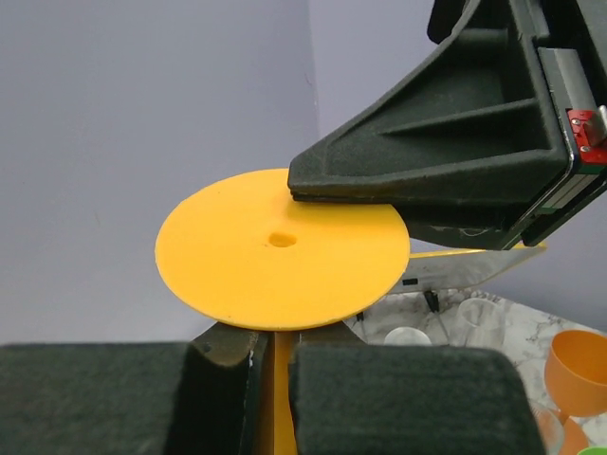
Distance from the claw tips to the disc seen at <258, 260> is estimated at 5.0 centimetres.
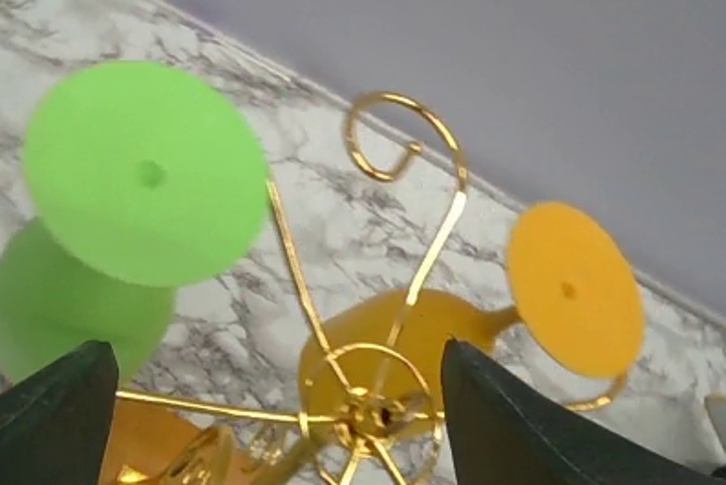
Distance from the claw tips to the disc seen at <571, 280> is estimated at 18.0 centimetres.
